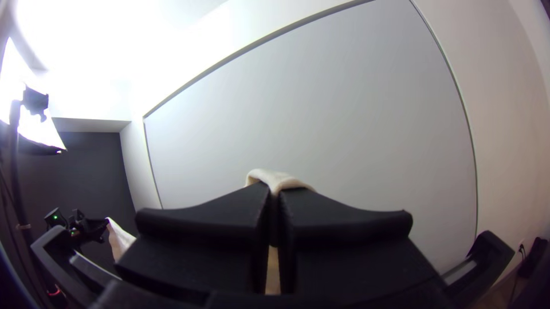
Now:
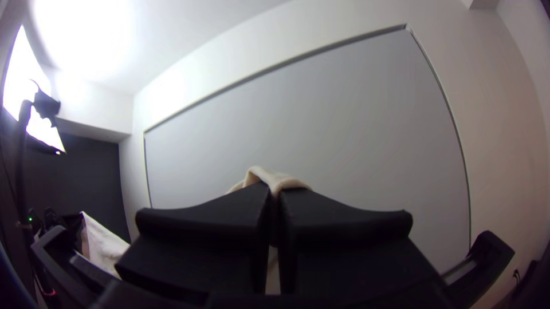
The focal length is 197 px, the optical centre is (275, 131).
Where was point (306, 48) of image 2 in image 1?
[300, 16]
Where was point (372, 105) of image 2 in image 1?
[372, 70]
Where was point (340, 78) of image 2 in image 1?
[337, 45]
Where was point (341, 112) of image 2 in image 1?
[340, 79]
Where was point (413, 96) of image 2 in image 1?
[415, 61]
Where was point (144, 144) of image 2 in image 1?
[144, 130]
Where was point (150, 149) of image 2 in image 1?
[151, 135]
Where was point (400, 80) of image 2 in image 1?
[400, 45]
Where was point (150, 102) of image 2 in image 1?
[146, 88]
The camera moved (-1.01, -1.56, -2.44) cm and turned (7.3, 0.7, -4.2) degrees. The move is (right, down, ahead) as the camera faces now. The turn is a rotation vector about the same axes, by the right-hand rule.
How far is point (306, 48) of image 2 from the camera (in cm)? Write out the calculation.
In image 1: (300, 16)
Lens distortion: too large to triangulate
Depth by eye ~ 85.5 cm
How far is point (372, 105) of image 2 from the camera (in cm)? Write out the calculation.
In image 1: (372, 70)
Lens distortion: too large to triangulate
Depth by eye ~ 73.6 cm
